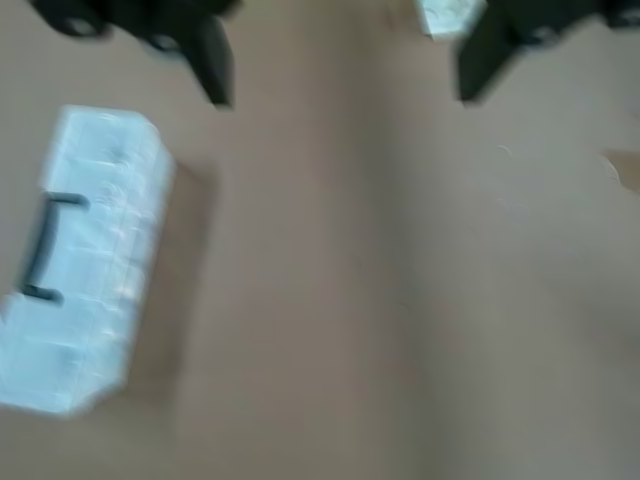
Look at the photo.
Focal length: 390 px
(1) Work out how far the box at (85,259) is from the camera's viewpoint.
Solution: about 0.483 m
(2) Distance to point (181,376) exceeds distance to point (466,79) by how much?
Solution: about 0.412 m
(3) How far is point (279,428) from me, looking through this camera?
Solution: about 0.535 m
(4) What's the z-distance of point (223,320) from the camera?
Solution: about 0.559 m
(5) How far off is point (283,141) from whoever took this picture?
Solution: about 0.613 m
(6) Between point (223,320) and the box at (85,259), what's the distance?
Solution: about 0.196 m
